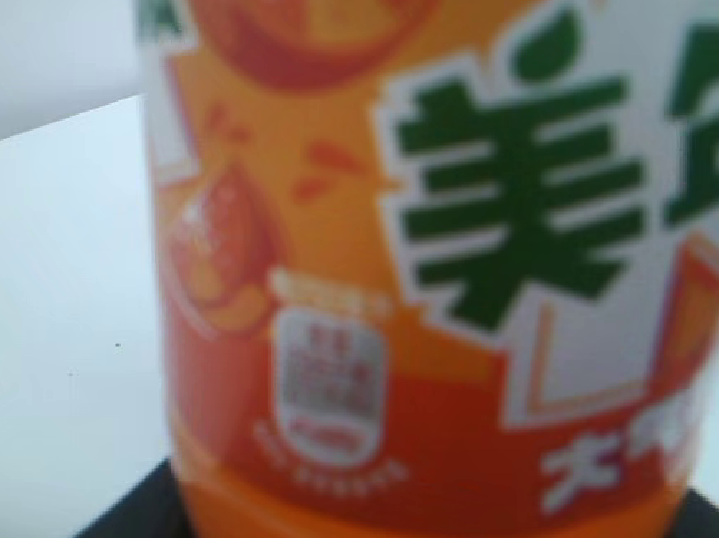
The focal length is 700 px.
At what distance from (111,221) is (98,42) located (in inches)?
12.51

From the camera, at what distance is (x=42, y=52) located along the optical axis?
0.620m

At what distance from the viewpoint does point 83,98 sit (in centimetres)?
67.3

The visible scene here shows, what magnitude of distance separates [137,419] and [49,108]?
0.459 metres

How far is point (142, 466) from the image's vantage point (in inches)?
10.12

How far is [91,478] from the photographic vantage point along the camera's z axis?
251 millimetres

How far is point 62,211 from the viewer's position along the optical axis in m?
0.436

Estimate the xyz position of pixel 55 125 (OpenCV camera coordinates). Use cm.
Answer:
(-24.1, -11.4, 57.3)

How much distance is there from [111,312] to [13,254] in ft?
0.279

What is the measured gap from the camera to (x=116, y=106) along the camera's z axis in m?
0.626

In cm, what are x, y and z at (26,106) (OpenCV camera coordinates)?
(-28.6, -14.0, 62.3)

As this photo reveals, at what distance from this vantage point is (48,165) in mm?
498

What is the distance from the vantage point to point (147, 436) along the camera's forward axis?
0.270m

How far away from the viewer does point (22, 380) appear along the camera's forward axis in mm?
296

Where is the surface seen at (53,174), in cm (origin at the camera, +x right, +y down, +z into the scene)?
(-20.5, -6.4, 48.6)
